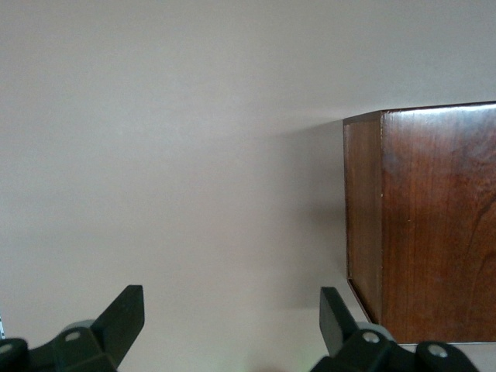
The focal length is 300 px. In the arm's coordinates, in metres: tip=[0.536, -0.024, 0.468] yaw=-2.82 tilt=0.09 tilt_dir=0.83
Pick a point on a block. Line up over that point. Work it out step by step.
Block: at (421, 163)
Spot straight below the gripper: (262, 189)
Gap right in the picture ≈ 0.220 m
Gap up in the picture ≈ 0.063 m
Picture right, in the arm's axes = (cos(yaw), sin(yaw)) = (cos(-2.82), sin(-2.82)) = (-0.949, -0.316)
Picture up, in the arm's axes = (-sin(yaw), cos(yaw)) = (0.316, -0.949)
Move = gap right · picture right + gap up · picture up = 0.220 · (-0.949, -0.316) + 0.063 · (0.316, -0.949) = (-0.189, -0.129) m
New position = tip + move = (0.536, -0.024) + (-0.189, -0.129) = (0.347, -0.153) m
Length of the move = √((-0.189)² + (-0.129)²) = 0.229 m
Lined up already (within 0.02 m)? 0.229 ≥ 0.02, so no
